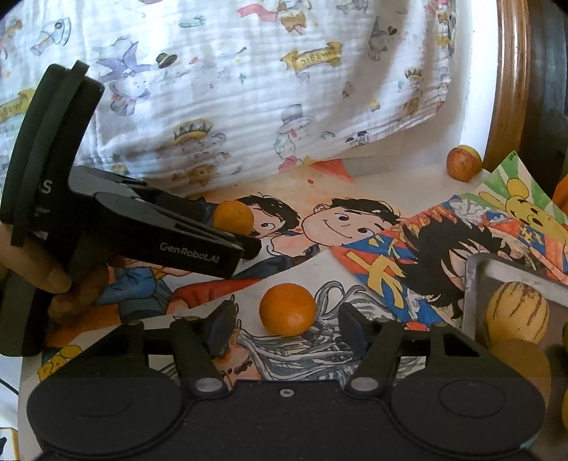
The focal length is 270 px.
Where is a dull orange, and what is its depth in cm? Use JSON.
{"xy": [287, 309], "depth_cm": 14.7}
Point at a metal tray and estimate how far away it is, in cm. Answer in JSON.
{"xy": [488, 271], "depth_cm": 19.2}
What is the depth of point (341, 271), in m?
0.196
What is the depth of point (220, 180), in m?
0.261
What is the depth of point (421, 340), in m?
0.076
